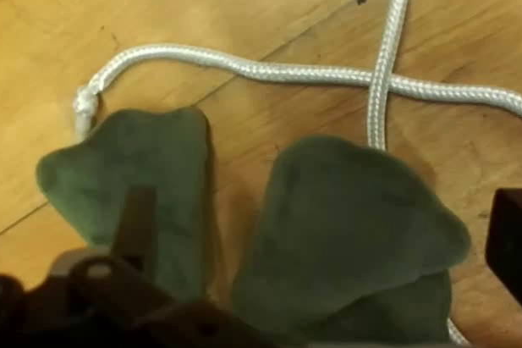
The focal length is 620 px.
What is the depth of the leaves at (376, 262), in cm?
20.6
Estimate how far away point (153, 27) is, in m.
0.233
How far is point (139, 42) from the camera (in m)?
0.236
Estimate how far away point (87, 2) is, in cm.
23.7
